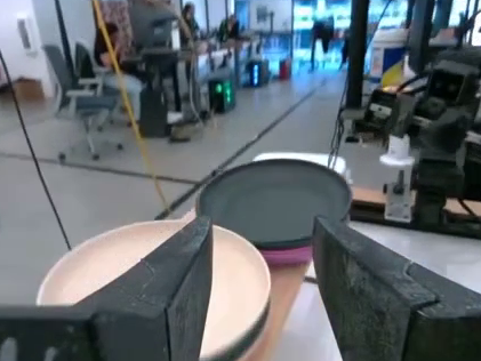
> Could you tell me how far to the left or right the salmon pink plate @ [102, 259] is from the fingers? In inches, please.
left 6
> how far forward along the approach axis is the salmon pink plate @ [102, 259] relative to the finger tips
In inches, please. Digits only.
9
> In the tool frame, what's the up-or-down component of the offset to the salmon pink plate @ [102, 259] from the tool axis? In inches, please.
down 6
